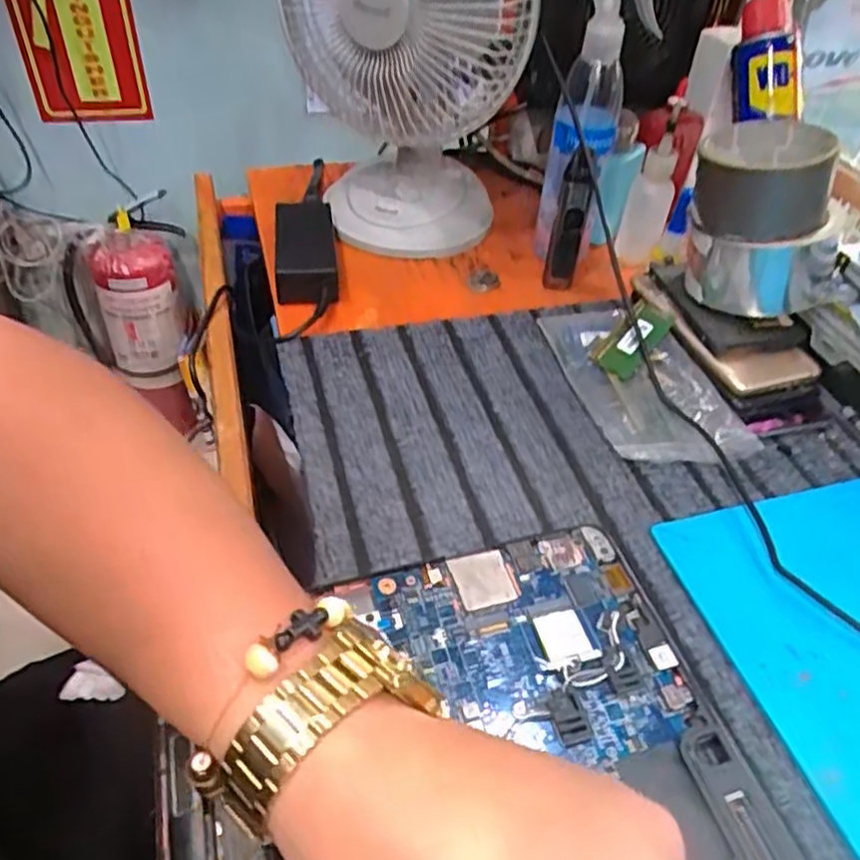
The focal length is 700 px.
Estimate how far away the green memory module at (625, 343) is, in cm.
47.9
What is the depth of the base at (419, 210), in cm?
61.8
